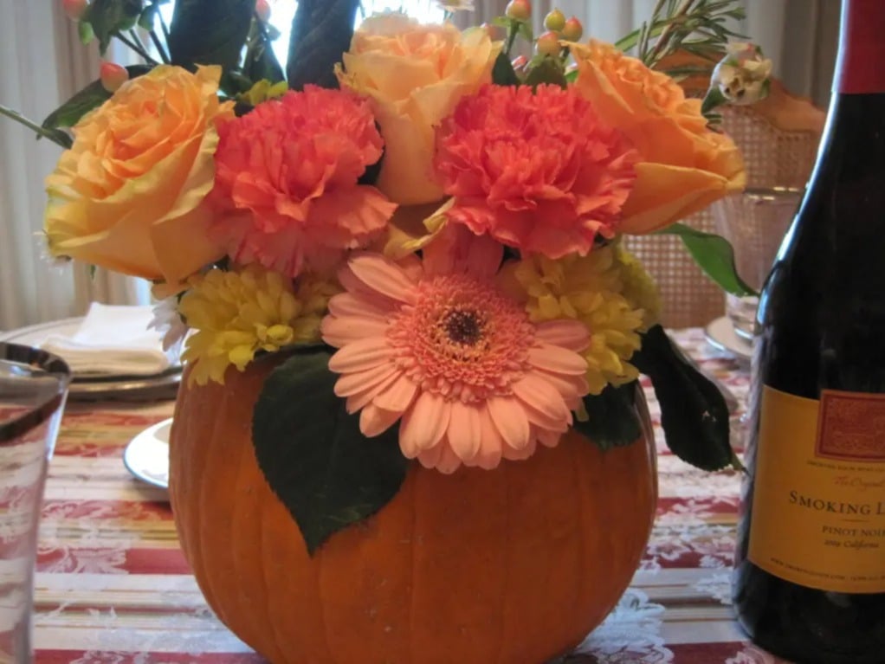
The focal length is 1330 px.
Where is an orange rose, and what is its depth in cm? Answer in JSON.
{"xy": [142, 179], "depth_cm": 48.2}
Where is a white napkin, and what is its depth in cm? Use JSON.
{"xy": [113, 343], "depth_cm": 93.1}
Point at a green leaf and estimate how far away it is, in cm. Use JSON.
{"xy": [321, 450], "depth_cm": 50.2}
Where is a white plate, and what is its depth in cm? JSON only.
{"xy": [151, 454], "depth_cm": 78.1}
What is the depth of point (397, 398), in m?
0.49
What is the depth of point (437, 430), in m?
0.48
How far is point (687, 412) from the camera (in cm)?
56.9
